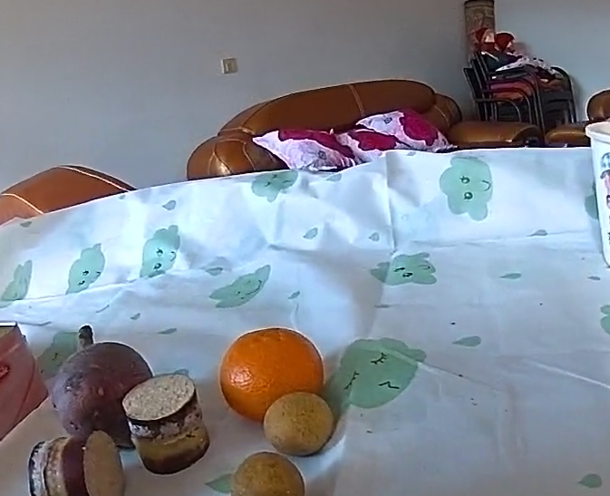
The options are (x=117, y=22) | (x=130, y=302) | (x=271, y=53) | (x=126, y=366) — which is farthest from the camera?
(x=271, y=53)

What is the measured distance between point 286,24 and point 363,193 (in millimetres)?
3191

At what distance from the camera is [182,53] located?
2.920 m

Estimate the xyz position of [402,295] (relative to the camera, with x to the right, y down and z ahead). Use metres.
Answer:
(0.061, 0.029, 0.345)

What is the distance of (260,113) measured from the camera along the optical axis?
305.8 centimetres

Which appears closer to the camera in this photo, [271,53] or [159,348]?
[159,348]

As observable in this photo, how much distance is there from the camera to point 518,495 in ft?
0.537

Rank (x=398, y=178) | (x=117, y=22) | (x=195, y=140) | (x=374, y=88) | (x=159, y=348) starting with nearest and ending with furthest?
(x=159, y=348), (x=398, y=178), (x=117, y=22), (x=195, y=140), (x=374, y=88)

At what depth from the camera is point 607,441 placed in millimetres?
178

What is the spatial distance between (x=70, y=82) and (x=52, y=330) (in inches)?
98.16

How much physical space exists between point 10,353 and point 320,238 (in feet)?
0.876

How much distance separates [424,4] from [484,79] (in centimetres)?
78.4

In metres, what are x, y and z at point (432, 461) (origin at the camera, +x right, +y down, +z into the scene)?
(0.046, 0.078, 0.190)

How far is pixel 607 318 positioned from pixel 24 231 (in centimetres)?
59.8

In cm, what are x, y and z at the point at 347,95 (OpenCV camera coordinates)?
(23.7, -96.6, 342.2)

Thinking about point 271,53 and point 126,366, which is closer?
point 126,366

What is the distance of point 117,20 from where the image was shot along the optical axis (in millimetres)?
2650

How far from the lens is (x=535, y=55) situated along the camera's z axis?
422.2 cm

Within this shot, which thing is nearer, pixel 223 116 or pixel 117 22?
pixel 117 22

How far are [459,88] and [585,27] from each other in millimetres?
1181

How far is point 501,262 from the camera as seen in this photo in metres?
0.374

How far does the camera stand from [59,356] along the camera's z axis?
0.367m

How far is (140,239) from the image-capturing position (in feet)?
1.765
